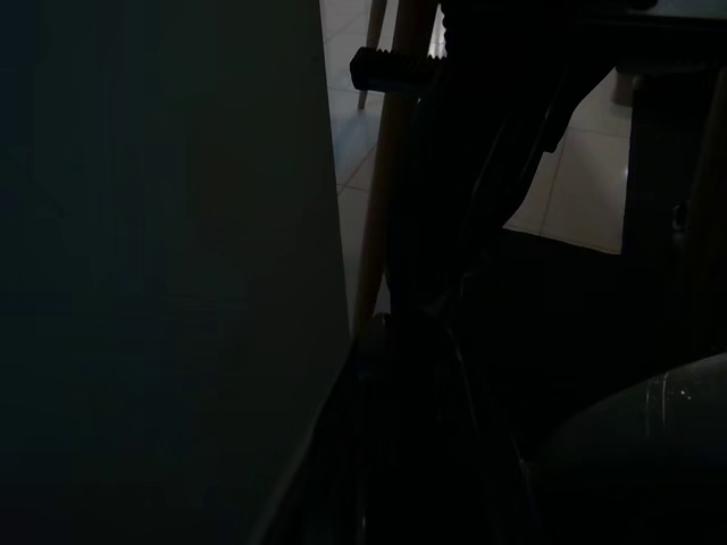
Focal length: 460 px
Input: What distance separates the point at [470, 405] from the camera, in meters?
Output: 0.072 meters.
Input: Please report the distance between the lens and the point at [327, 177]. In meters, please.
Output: 0.589 meters.
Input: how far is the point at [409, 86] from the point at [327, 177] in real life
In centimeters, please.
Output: 44.3 centimeters.
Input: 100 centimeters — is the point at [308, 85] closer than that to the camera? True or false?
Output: True.
